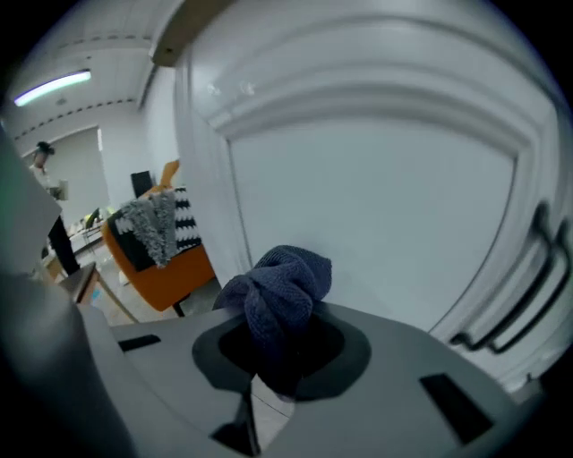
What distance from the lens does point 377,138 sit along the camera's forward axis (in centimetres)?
4.6

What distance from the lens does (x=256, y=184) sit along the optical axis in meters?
0.092

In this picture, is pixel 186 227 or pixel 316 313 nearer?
pixel 316 313

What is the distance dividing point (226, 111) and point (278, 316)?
14.4cm

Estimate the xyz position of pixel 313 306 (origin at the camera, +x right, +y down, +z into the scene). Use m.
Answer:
(0.020, 0.053, 0.085)

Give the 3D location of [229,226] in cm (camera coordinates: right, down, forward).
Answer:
(-5.7, -0.3, 13.1)

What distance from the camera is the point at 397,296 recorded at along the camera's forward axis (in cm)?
7.0

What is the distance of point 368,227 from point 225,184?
0.367 ft

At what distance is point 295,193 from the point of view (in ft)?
0.261

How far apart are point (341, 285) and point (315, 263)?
1.01 inches

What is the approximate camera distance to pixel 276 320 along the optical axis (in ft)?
0.238

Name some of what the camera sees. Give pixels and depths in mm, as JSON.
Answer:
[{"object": "dark blue cloth", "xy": [285, 291], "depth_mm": 78}]

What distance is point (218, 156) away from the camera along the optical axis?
9.7 centimetres

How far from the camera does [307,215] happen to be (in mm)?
82

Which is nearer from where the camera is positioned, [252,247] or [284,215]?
[284,215]

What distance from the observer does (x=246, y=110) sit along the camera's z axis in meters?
0.068

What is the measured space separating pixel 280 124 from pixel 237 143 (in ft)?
0.121

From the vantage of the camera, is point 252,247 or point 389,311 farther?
point 252,247
